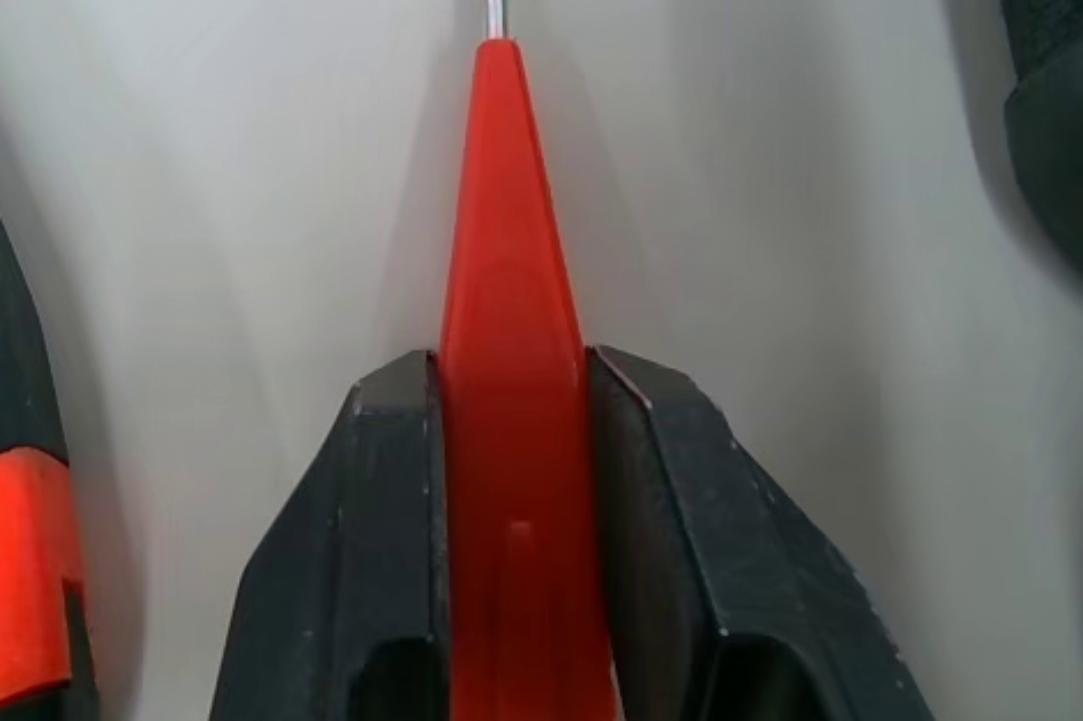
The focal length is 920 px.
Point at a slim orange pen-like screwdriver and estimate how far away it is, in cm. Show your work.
Position in the image: (508, 243)
Opposite edges: (444, 399), (589, 395)
Size in pixels = √((589 − 444)² + (399 − 395)²) = 145 px
Physical size ≈ 1.4 cm
Depth = focal length × physical size / size in pixels = 920 × 1.4 / 145 = 8.9 cm
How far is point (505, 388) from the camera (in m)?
0.090
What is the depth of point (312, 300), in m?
0.104
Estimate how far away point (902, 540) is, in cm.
9.5
